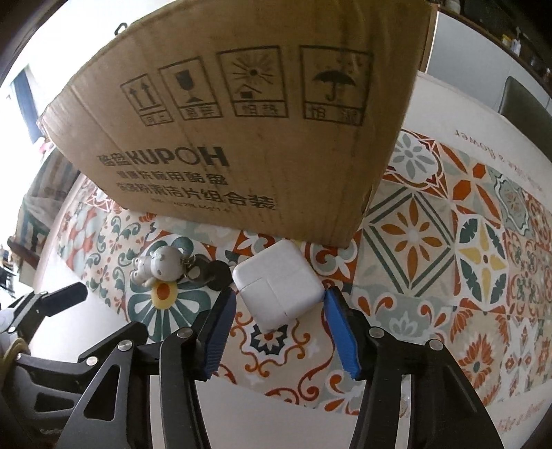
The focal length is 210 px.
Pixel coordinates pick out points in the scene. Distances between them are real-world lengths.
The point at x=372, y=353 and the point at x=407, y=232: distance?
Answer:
Around 12.0 cm.
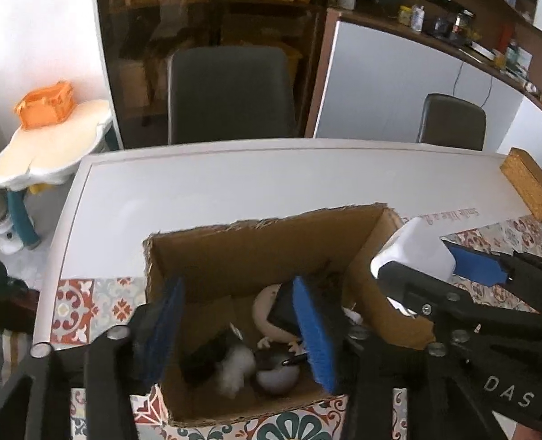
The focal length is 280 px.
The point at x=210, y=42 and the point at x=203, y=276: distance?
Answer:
Around 95.7 cm.
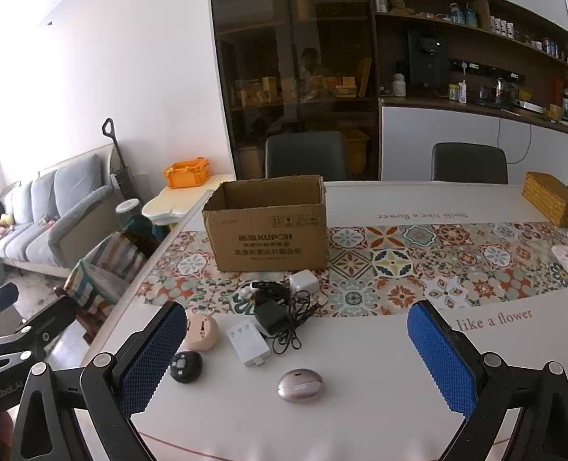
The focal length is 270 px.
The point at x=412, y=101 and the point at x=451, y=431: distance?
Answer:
Around 133.4 cm.
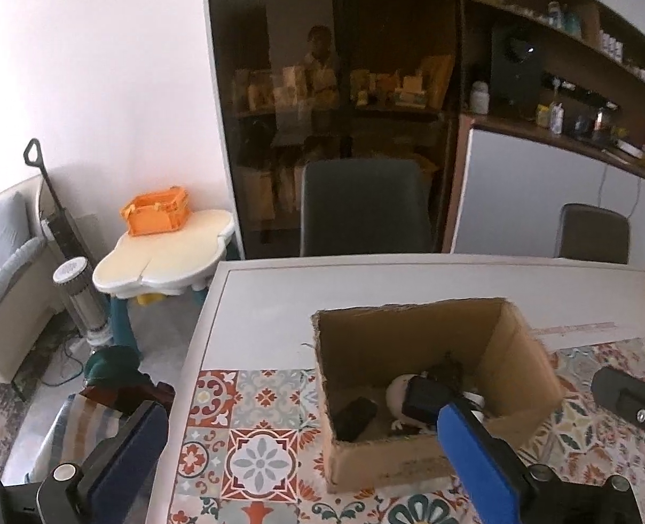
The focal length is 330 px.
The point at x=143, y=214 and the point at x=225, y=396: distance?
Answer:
Around 119.2 cm.
